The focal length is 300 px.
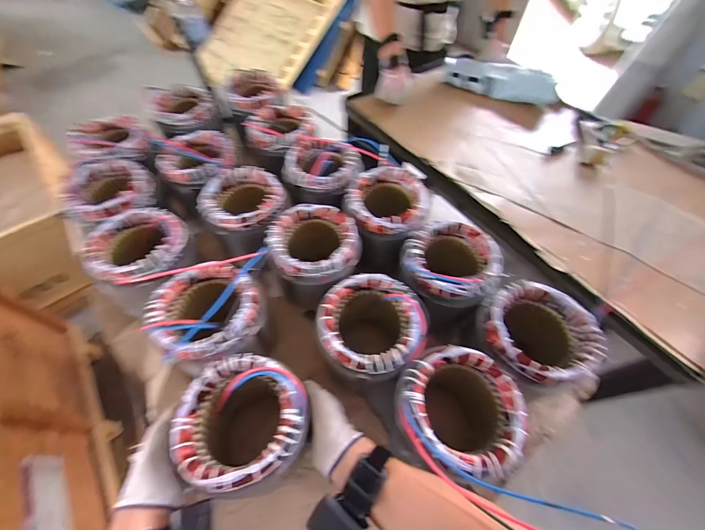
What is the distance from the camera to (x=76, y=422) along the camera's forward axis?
953 millimetres

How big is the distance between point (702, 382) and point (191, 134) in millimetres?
1105

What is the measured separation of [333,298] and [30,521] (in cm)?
93.0

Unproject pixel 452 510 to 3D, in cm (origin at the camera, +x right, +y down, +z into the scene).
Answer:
(9.5, 23.3, 28.6)

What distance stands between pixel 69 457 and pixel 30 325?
0.465 metres

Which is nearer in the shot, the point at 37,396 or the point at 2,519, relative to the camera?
the point at 2,519

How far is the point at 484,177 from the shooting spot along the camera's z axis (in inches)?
33.03

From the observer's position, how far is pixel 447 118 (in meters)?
0.999

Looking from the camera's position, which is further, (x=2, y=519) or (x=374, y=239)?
(x=2, y=519)

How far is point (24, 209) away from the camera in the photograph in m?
1.595

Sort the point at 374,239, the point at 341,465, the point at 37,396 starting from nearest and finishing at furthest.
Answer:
the point at 341,465, the point at 374,239, the point at 37,396

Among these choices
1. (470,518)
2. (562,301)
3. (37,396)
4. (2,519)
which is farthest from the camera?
(37,396)

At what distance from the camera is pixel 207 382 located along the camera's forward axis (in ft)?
1.227

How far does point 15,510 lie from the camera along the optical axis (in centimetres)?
64.6

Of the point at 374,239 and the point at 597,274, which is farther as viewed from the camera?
the point at 597,274

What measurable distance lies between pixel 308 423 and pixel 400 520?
0.469ft

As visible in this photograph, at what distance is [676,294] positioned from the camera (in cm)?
65.5

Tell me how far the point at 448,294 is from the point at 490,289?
0.065 m

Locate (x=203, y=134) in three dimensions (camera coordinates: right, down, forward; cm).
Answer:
(-33.1, -28.9, 66.9)

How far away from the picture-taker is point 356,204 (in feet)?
1.753

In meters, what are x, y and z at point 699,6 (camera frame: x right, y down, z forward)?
(1.904, -1.419, 1.651)

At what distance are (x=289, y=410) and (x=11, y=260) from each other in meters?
1.561

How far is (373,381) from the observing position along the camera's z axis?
418 millimetres
